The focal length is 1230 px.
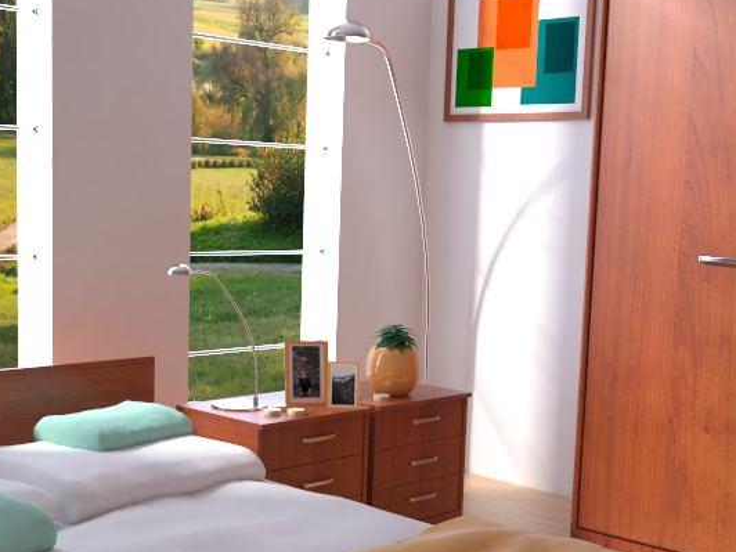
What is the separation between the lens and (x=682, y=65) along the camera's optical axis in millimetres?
3515

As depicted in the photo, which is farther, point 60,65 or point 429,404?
point 429,404

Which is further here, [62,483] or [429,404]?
[429,404]

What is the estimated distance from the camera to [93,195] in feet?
12.1

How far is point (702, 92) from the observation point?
3475 mm

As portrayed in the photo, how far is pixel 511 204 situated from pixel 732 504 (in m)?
1.50

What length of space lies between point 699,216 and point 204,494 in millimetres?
1593

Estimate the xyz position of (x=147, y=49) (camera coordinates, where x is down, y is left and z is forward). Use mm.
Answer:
(-692, 676, 3809)

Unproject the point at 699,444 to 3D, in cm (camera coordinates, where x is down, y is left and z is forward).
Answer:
(48, -95, 350)

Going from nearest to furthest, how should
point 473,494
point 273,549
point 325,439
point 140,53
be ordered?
point 273,549
point 325,439
point 140,53
point 473,494

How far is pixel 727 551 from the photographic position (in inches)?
136

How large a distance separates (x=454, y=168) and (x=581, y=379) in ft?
4.02

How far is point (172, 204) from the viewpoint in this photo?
392 cm

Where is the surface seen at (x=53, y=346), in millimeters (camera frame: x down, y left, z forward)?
(210, 934, 3630)

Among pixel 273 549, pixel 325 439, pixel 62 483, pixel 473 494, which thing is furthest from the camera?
pixel 473 494

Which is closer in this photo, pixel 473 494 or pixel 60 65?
pixel 60 65

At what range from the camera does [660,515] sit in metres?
3.59

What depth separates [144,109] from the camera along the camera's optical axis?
3.82 meters

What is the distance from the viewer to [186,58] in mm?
3916

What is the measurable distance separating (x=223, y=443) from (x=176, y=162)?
1.10m

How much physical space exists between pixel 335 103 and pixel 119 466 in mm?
1952

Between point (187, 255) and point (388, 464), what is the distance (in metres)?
0.95

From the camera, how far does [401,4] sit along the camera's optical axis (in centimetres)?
463
